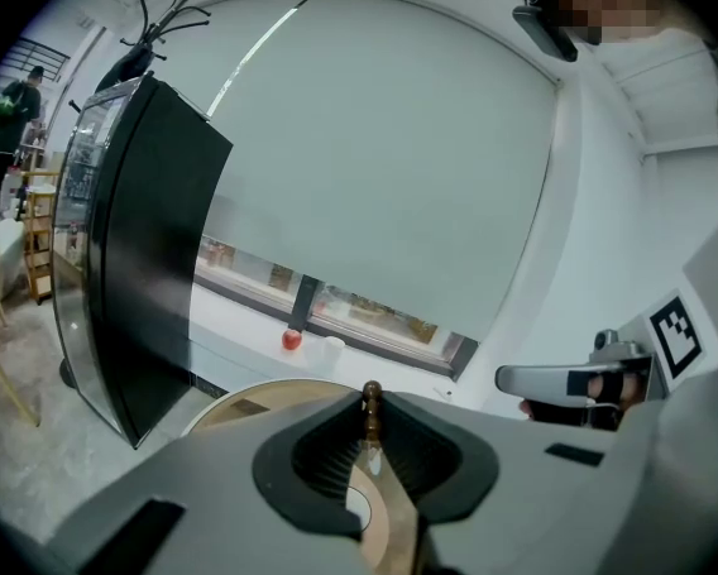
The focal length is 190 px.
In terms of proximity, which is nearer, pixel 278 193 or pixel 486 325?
pixel 278 193

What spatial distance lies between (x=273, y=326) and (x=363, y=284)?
47.3cm

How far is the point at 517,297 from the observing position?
753 millimetres

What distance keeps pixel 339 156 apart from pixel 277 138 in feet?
0.991

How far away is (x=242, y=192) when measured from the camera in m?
0.746

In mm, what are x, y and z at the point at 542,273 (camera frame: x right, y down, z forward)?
(829, -77, 647)

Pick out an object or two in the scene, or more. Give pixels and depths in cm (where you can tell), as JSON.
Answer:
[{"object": "white container", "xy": [330, 346], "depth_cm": 72.5}, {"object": "coat stand", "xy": [161, 19]}, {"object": "tall black cabinet", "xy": [144, 279]}, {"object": "window sill", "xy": [244, 324]}, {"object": "drawn pale blind", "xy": [383, 168], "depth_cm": 72.7}, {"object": "thin brown-handled spoon", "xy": [369, 418]}]

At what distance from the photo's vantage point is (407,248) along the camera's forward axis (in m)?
0.781

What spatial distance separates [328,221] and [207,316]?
2.151 ft

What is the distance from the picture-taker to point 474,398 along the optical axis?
76.3cm

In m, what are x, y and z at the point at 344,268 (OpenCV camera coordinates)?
(-0.061, -0.080, 0.797)

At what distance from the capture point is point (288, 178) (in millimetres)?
738

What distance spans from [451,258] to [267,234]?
81.2cm

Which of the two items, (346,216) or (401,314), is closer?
(346,216)

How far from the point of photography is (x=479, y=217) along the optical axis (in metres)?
0.753

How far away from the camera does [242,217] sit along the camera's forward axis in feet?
2.509

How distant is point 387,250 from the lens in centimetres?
78.4

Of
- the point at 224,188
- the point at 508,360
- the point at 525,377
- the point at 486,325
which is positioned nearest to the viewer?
the point at 525,377
